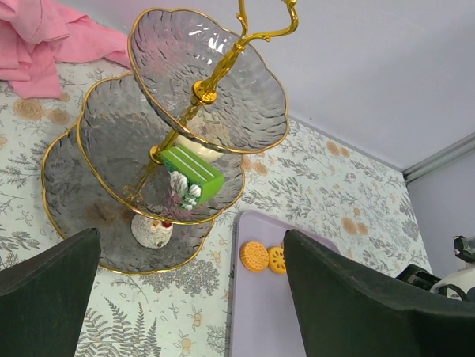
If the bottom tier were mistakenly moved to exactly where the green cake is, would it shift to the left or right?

Right

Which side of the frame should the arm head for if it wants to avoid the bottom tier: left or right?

Right

